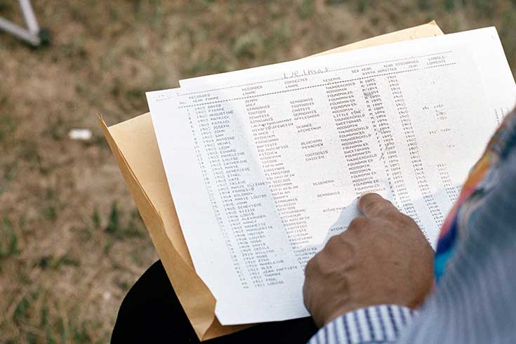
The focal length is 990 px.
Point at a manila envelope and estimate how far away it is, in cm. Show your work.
Location: (163, 209)
Opposite edges: (154, 246), (432, 21)
Span in pixels = √((432 - 154)² + (246 - 21)²) = 358 px
Actual span ≈ 30.0 cm
Depth = focal length × actual span / span in pixels = 990 × 30.0 / 358 = 83.0 cm
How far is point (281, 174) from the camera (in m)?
0.84
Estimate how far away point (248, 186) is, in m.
0.83
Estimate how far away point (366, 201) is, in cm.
83.1
